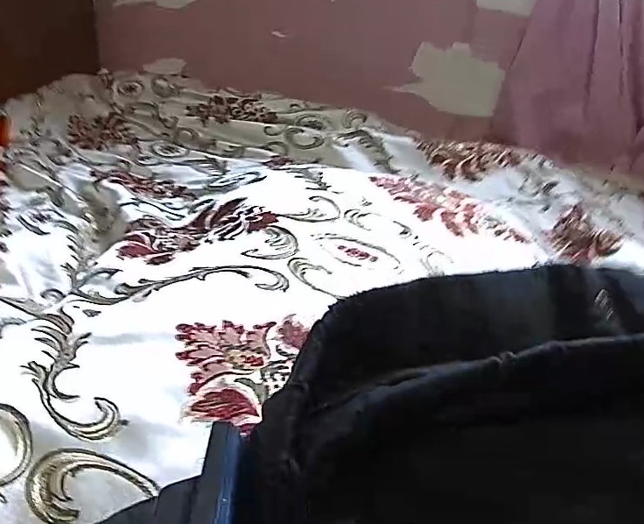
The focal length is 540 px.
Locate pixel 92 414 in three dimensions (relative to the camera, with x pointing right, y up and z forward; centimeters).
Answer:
(-10.8, -7.2, 23.3)

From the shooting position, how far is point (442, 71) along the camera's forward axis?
45.33 inches

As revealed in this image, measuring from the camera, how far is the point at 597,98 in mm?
1020

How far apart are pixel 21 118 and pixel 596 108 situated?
3.871 feet

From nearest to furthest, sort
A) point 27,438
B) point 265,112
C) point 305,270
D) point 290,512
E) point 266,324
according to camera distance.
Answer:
point 290,512, point 27,438, point 266,324, point 305,270, point 265,112

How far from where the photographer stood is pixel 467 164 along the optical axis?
888 mm

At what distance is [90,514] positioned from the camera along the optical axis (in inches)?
7.63

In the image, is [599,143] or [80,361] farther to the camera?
[599,143]

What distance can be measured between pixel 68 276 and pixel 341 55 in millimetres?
906

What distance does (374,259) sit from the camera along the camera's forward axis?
17.92 inches

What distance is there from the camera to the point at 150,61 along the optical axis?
1.297m

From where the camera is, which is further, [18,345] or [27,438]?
[18,345]

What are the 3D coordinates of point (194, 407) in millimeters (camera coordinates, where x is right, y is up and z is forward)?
(-62, -71, 252)

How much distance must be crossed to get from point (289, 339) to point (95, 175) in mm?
591

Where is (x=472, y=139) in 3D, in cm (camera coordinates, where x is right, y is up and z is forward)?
(34.5, 28.0, 118.5)

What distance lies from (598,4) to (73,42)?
121.7 centimetres

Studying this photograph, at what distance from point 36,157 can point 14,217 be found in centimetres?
25.9

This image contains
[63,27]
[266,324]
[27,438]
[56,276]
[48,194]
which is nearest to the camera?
[27,438]

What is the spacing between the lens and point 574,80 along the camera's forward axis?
1.031 m

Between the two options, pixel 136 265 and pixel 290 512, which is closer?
pixel 290 512

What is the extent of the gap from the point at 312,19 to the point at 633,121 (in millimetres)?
761

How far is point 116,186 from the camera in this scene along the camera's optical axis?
26.40 inches

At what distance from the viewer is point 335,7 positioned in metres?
1.155
